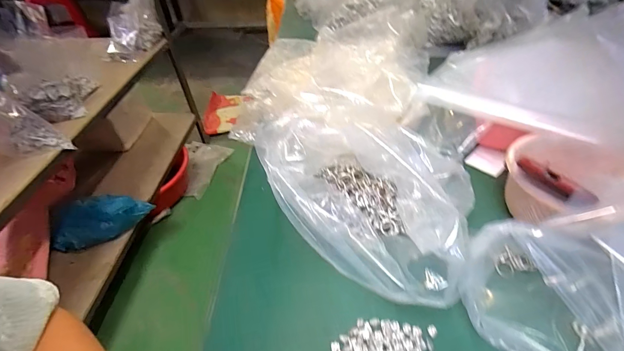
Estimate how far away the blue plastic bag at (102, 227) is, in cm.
105.3
